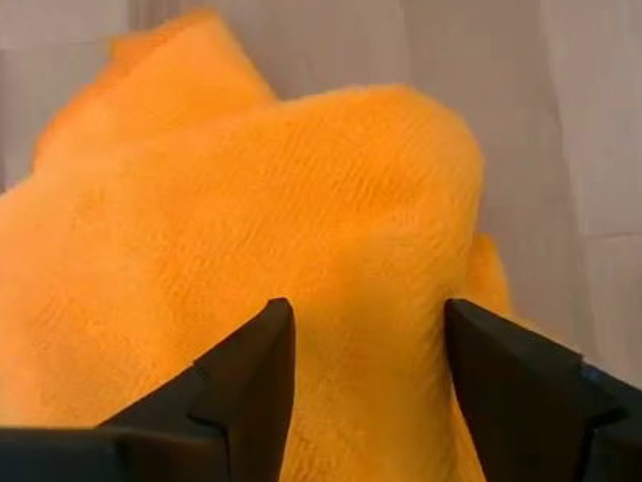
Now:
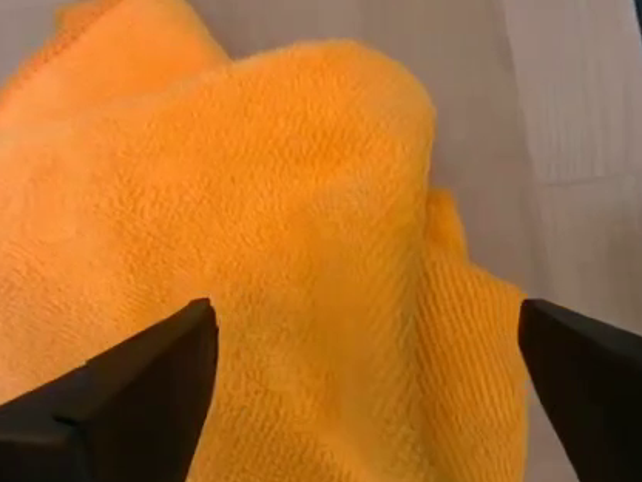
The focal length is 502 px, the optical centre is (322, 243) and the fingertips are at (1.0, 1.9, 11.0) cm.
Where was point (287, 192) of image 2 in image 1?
[332, 236]
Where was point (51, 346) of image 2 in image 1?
[87, 378]
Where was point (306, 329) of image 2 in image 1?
[346, 379]
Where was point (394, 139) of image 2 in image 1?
[443, 188]
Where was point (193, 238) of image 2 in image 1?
[235, 278]
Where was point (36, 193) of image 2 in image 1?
[80, 225]
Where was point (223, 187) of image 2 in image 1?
[267, 227]
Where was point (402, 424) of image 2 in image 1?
out of view
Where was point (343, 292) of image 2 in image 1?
[386, 342]
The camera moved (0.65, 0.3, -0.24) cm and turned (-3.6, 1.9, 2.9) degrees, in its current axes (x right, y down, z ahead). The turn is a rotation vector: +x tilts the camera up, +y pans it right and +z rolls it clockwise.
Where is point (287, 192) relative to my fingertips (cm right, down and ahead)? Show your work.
Same point in image 1: (332, 236)
Lens distortion: small
Without the rotation = (332, 236) rotated by (3.6, -1.9, -2.9) degrees = (314, 204)
Parallax in x = 314 - 287 = 27 px
Pixels from centre = 314 - 322 = -8 px
Depth = (focal length * move right - pixels from centre * move ahead) / parallax = (502 * 0.65 - (-8) * (-0.24)) / 27 = (326.3 - 1.92) / 27 = 324.38 / 27 = 12.0 cm
Right of the camera = (x - centre x) * depth / focal length = (287 - 322) * 12.0 / 502 = -0.8 cm
Down from the camera = (y - centre y) * depth / focal length = (192 - 243) * 12.0 / 502 = -1.2 cm
From the fingertips = (right, down, depth) - fingertips = (-0.8, -1.2, 12.0) - (1.0, 1.9, 11.0) = (-1.8, -3.1, 1.0) cm
Is that point where the fingertips would close? no
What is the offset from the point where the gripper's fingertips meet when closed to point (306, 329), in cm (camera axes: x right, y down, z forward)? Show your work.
Same point in image 1: (346, 379)
Lens distortion: small
Without the rotation = (346, 379) rotated by (3.6, -1.9, -2.9) degrees = (335, 345)
Parallax in x = 335 - 306 = 29 px
Pixels from centre = 335 - 322 = 13 px
Depth = (focal length * move right - pixels from centre * move ahead) / parallax = (502 * 0.65 - 13 * (-0.24)) / 29 = (326.3 - (-3.12)) / 29 = 329.42 / 29 = 11.4 cm
Right of the camera = (x - centre x) * depth / focal length = (306 - 322) * 11.4 / 502 = -0.4 cm
Down from the camera = (y - centre y) * depth / focal length = (329 - 243) * 11.4 / 502 = 2.0 cm
From the fingertips = (right, down, depth) - fingertips = (-0.4, 2.0, 11.4) - (1.0, 1.9, 11.0) = (-1.4, 0.1, 0.4) cm
Is that point where the fingertips would close? yes
